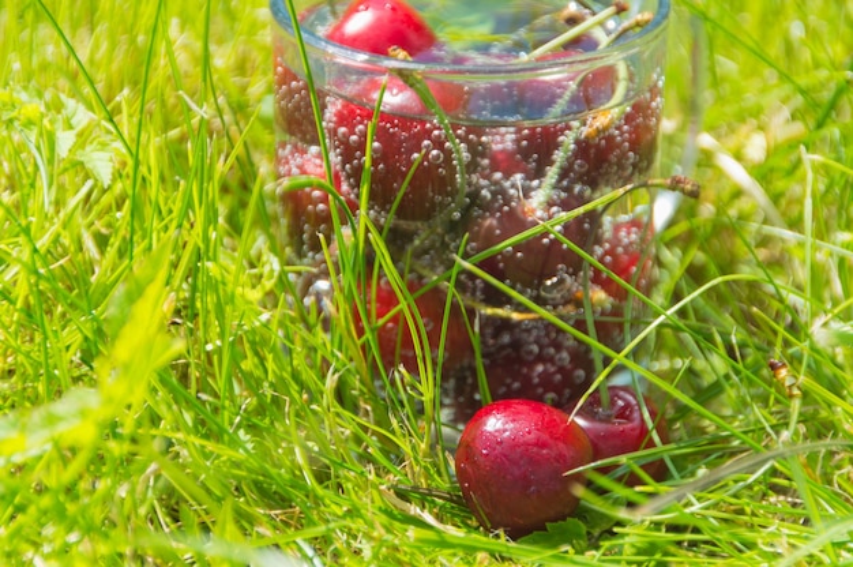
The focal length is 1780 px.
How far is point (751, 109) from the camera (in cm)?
39.9
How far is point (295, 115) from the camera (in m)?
0.32
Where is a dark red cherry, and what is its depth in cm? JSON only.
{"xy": [401, 147], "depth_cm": 29.5}
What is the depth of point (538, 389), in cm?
30.9
